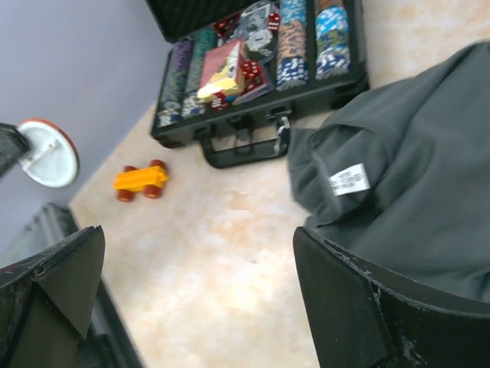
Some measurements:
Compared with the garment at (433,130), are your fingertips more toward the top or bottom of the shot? Bottom.
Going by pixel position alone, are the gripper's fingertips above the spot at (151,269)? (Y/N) Y.
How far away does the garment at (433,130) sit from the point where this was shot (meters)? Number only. 0.29
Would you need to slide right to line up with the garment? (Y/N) Y.
